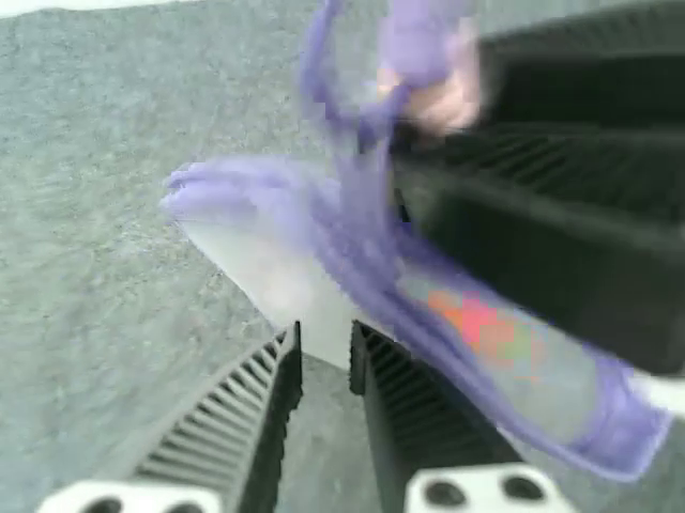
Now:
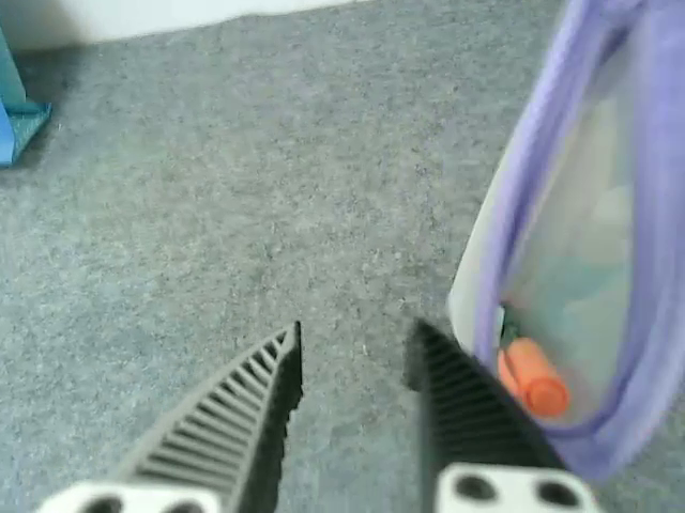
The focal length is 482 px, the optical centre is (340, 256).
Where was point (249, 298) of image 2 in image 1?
[71, 340]
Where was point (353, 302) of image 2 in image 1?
[193, 331]
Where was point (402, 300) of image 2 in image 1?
[245, 323]
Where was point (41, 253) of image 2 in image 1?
out of view
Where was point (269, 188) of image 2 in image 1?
[86, 210]
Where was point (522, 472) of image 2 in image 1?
on the gripper
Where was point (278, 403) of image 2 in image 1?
on the gripper
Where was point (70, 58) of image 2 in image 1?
out of view
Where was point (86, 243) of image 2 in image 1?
out of view
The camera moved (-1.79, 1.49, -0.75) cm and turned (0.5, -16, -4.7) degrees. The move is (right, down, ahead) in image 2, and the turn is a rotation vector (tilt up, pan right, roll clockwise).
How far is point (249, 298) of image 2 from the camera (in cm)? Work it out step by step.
Same point in image 1: (71, 340)
Lens distortion: small
Without the rotation = (71, 340) rotated by (-0.5, 16, 4.7) degrees = (222, 320)
Disparity in x = 222 - 249 = -27 px
Pixels from centre = 222 - 340 = -118 px
Depth = (focal length * move right - pixels from centre * move ahead) / disparity = (482 * (-1.79) - (-118) * (-0.75)) / (-27) = (-862.78 - 88.5) / (-27) = -951.28 / (-27) = 35.2 cm
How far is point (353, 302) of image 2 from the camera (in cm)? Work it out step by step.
Same point in image 1: (193, 331)
Lens distortion: small
Without the rotation = (193, 331) rotated by (-0.5, 16, 4.7) degrees = (326, 325)
Disparity in x = 326 - 353 = -27 px
Pixels from centre = 326 - 340 = -14 px
Depth = (focal length * move right - pixels from centre * move ahead) / disparity = (482 * (-1.79) - (-14) * (-0.75)) / (-27) = (-862.78 - 10.5) / (-27) = -873.28 / (-27) = 32.3 cm
